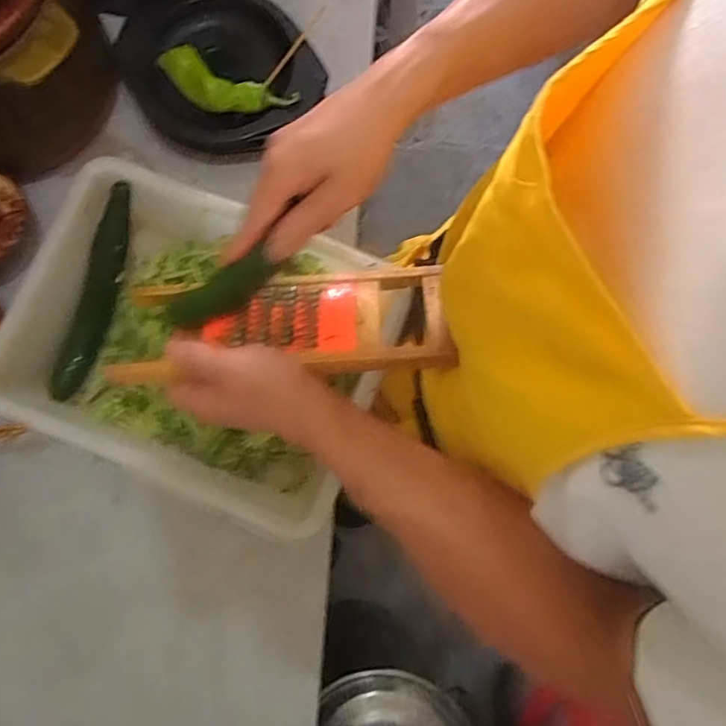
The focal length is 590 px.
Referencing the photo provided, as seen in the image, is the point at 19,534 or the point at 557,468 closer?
the point at 557,468

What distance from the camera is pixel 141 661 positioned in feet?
1.752

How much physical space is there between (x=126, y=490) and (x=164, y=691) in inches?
7.24

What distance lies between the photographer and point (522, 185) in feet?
0.753

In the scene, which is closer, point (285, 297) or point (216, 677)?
point (285, 297)

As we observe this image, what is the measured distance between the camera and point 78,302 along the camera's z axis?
537 mm

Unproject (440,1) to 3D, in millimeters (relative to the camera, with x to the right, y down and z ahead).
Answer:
(204, -987, 1584)

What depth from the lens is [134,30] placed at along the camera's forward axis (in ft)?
1.953

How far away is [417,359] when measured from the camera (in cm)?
43.3

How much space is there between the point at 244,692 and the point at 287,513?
19.5 centimetres

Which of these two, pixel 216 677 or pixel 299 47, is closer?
pixel 216 677

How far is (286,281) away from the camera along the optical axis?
488 millimetres

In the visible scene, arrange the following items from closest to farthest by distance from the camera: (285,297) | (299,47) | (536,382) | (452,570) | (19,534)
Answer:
1. (536,382)
2. (452,570)
3. (285,297)
4. (19,534)
5. (299,47)

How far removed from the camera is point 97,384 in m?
0.564

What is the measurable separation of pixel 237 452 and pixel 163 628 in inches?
6.96

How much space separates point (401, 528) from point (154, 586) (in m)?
0.294

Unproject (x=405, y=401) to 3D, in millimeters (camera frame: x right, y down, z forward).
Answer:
(39, 37, 584)

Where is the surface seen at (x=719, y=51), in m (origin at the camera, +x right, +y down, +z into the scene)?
(0.116, -0.103, 0.202)

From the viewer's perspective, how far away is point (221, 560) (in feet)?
1.859

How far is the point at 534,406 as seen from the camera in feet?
0.938

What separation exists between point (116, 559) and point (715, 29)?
571mm

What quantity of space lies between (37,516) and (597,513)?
50.6cm

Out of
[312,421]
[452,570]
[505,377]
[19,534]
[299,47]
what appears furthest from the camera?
[299,47]
